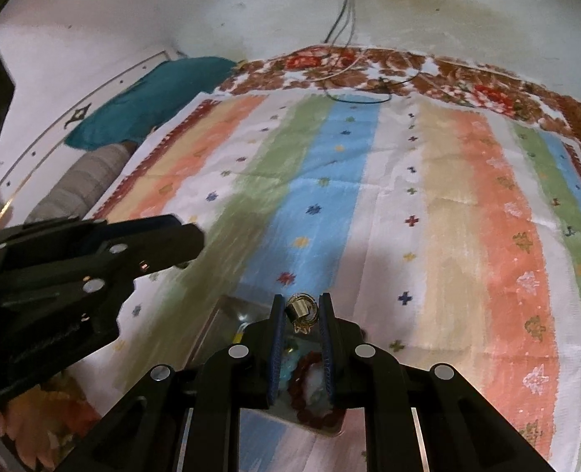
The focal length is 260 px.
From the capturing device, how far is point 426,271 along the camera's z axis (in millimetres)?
274

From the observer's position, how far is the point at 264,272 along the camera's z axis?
1.050 ft

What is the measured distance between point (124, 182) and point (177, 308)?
0.455 metres

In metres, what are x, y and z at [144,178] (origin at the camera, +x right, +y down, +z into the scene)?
(-0.361, -0.141, 0.544)

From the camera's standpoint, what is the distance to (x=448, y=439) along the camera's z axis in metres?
0.039

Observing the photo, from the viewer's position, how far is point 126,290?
0.073m

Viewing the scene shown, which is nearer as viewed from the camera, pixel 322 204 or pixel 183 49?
pixel 322 204

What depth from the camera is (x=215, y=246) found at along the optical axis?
36.0 cm

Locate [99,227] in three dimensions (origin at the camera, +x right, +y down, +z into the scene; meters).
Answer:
(-0.096, -0.005, 0.103)

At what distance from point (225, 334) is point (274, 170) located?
12.12 inches

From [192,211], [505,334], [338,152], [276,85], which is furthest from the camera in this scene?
[276,85]

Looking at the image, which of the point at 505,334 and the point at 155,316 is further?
the point at 155,316

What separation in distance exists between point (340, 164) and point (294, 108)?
293mm

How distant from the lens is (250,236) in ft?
1.193

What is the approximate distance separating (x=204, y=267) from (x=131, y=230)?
232mm

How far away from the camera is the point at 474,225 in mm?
298

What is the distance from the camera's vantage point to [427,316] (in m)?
0.240

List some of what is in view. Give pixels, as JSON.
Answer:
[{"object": "striped bolster", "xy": [78, 183]}, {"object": "red bead bracelet", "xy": [311, 387]}]
